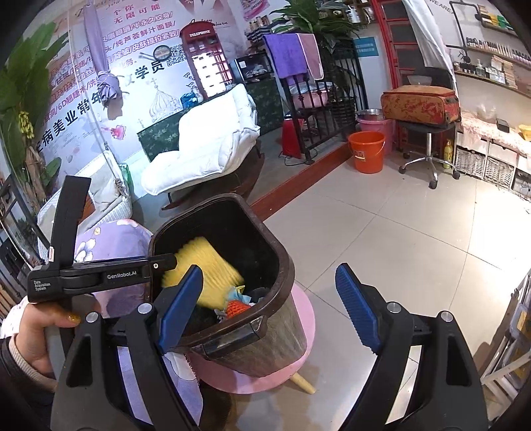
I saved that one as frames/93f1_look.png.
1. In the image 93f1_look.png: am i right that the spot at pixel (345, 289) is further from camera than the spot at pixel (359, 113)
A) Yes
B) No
B)
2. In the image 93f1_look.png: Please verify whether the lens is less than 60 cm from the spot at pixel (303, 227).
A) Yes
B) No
B)
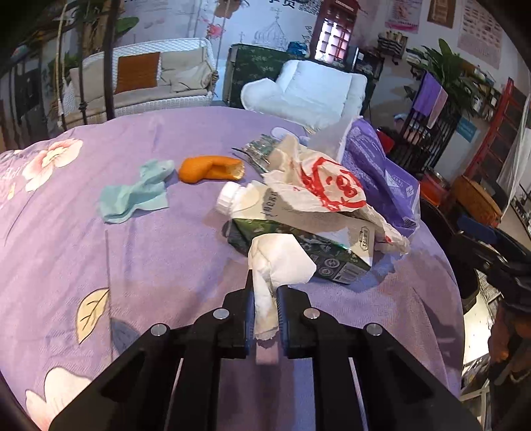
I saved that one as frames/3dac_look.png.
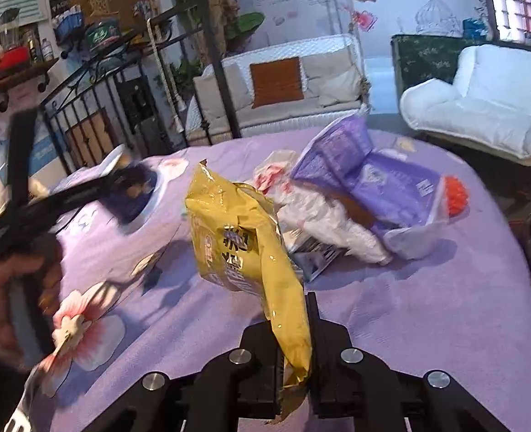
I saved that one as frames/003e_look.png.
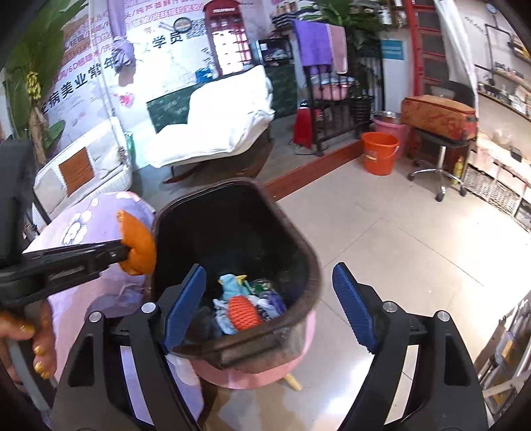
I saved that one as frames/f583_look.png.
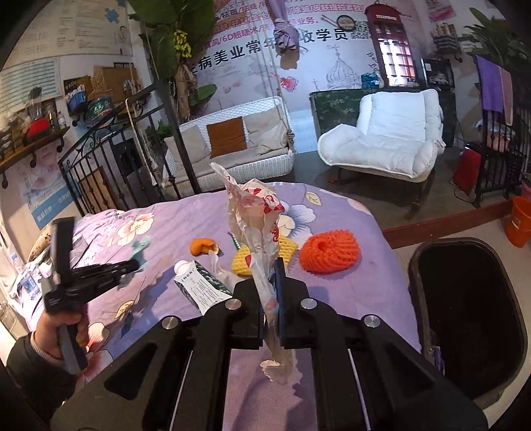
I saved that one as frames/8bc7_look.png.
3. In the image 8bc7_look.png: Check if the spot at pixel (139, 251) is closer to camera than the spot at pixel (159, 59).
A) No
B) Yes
B)
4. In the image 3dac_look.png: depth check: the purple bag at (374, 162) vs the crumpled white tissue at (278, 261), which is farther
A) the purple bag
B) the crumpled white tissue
A)
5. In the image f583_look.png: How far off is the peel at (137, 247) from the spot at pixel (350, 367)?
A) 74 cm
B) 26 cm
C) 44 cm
A)
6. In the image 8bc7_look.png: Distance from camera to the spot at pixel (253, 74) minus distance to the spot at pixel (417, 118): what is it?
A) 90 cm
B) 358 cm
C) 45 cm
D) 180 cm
A)
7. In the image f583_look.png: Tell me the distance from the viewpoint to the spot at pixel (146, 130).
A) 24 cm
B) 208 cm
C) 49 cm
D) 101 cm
B)
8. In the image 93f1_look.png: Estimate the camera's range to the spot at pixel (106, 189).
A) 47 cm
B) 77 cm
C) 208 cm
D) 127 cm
D)
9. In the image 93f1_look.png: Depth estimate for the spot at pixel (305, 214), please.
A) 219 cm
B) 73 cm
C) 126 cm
C)
